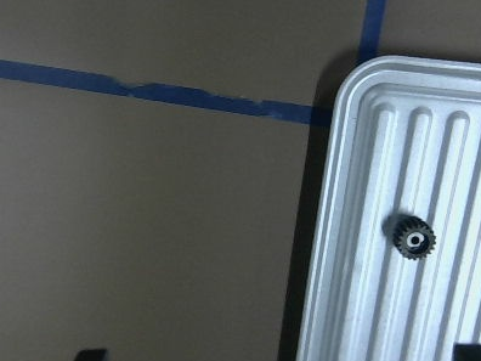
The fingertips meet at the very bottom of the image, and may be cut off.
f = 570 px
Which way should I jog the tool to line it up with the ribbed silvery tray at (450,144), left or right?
Right
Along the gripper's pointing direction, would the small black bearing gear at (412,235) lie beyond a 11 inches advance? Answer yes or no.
No
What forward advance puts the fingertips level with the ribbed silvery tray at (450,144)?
Roughly 151 millimetres
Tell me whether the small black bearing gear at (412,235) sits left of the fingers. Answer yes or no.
No
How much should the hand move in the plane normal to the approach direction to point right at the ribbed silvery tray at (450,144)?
103 millimetres right / 48 millimetres up
